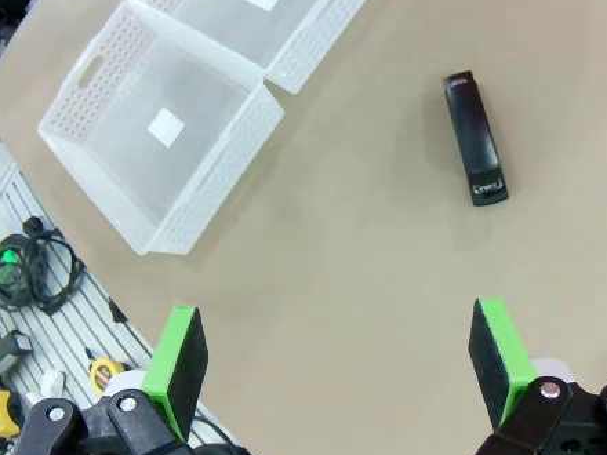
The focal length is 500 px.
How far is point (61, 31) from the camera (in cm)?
78.1
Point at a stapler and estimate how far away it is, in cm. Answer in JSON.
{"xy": [475, 139], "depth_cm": 41.1}
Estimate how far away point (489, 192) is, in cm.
41.1
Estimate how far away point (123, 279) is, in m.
0.557
